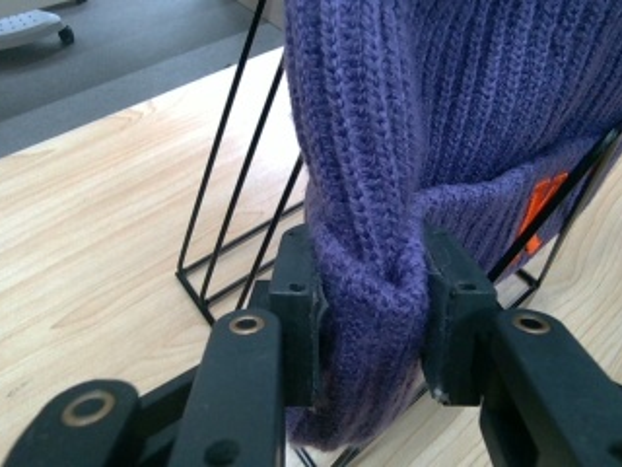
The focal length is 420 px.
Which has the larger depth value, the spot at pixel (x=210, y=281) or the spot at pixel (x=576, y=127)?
spot at pixel (x=210, y=281)
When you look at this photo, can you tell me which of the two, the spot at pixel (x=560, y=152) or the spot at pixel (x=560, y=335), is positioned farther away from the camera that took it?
spot at pixel (x=560, y=152)
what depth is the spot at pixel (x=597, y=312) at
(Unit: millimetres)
274
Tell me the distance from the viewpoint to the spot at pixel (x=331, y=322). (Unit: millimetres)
83
